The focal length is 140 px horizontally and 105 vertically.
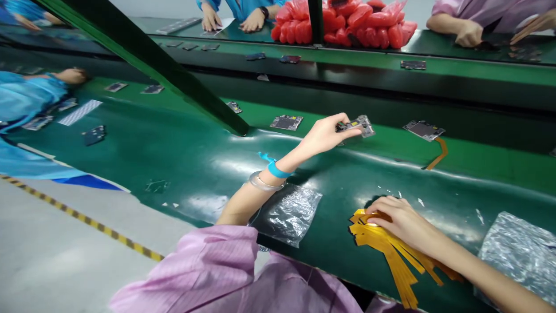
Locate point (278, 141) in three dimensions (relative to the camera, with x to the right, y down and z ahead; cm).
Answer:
(0.6, -5.8, 43.2)

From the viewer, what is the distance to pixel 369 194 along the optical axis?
27.3 centimetres

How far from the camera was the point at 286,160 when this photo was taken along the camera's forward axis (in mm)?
262

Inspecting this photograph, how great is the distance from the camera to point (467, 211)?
182mm

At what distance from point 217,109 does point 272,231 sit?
38.3cm

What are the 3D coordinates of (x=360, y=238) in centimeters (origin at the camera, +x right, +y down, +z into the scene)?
(16.1, 22.3, 24.6)

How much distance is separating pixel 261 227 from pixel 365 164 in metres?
0.31

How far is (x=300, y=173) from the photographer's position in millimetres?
372

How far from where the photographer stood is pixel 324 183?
327 mm

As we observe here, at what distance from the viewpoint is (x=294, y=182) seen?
0.36 meters

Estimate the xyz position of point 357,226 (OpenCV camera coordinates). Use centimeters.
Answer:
(16.2, 19.7, 25.7)

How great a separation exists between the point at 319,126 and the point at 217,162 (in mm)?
347

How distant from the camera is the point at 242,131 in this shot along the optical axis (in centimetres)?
45.8

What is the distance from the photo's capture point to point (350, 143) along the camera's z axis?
0.36 m

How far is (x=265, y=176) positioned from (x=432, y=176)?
36.9 cm

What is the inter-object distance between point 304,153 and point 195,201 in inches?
13.90

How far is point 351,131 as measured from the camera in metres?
0.25

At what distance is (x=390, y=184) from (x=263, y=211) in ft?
1.02
